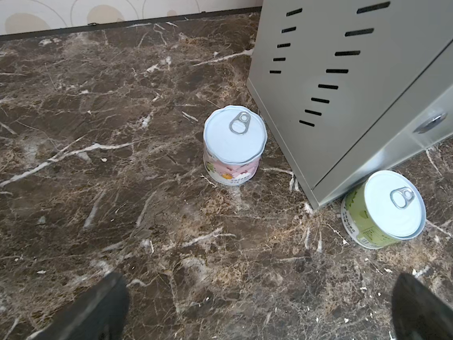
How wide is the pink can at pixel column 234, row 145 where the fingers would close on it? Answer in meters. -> approx. 0.070 m
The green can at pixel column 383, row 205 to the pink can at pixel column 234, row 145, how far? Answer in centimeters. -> approx. 18.0 cm
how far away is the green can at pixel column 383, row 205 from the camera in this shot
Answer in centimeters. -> approx. 30.3 cm
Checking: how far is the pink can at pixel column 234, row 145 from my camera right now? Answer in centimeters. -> approx. 30.4 cm
